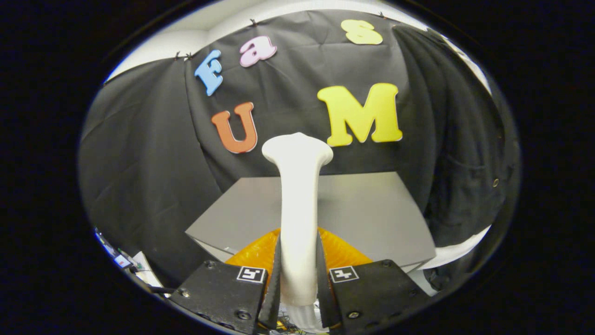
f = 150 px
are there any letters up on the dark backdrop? Yes, there are several colourful letters on it.
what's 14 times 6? 84
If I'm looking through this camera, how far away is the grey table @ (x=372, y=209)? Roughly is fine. 11 inches
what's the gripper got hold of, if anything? a white object with a flared top
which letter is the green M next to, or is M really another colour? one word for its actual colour Yellow
